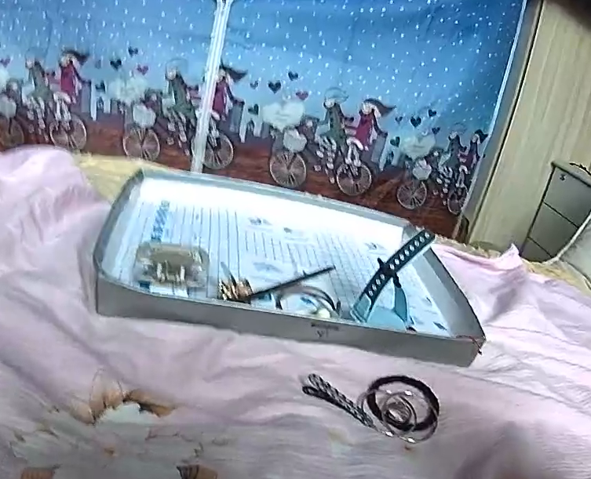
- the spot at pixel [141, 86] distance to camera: 42.6 inches
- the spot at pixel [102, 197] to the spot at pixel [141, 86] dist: 27.7 inches
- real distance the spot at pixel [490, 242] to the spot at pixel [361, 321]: 47.5 inches
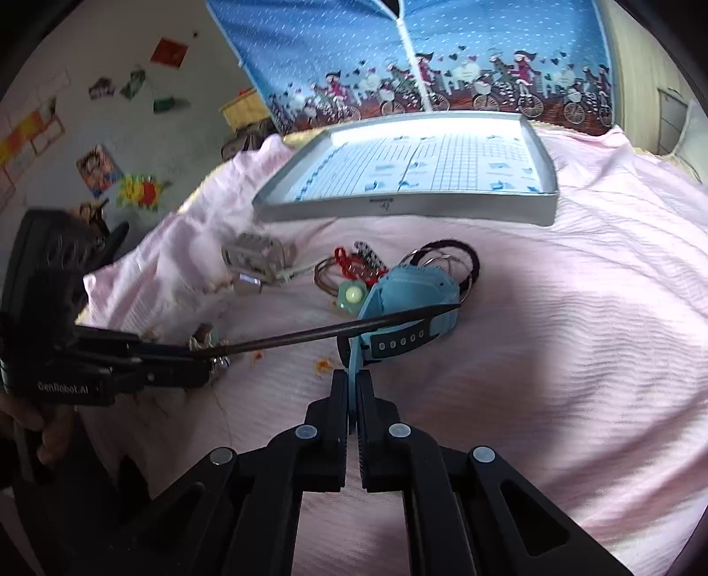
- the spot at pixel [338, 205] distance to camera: 10.4 inches
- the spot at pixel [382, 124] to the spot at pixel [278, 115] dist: 39.1 inches
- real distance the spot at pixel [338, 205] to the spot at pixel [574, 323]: 9.2 inches
